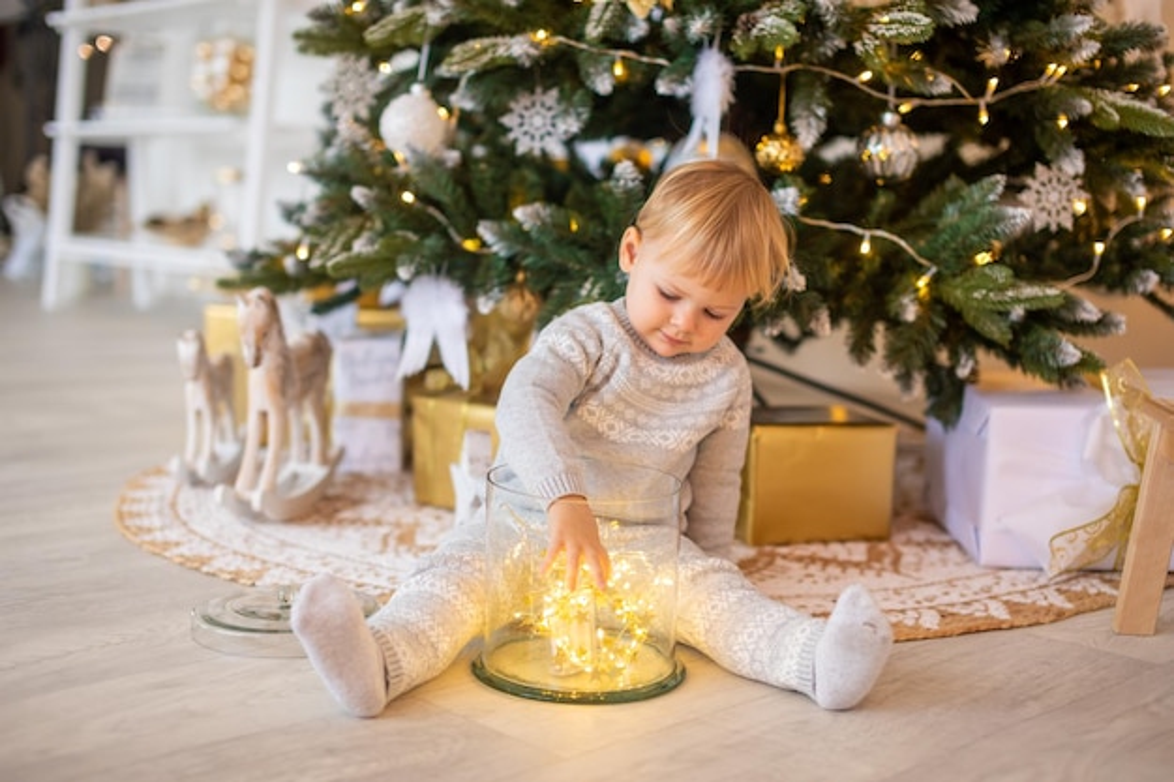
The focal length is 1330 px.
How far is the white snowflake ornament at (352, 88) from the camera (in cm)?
173.6
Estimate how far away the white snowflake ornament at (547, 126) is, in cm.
156.6
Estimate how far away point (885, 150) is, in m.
1.501
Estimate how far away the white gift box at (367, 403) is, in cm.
186.1
